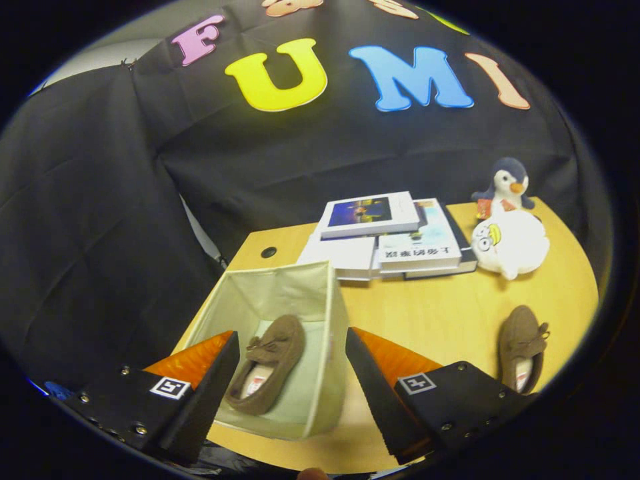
- What's nearer the camera in this picture, the surface at (187, 105) or the brown moccasin at (267, 363)?
= brown moccasin at (267, 363)
- Let me check the distance from the wooden table at (433, 314) to the open storage box at (326, 373). [mm] Just the number.
= 262
- Now find how far the brown moccasin at (267, 363) is from the surface at (239, 148). [mm] Just the number.
= 769
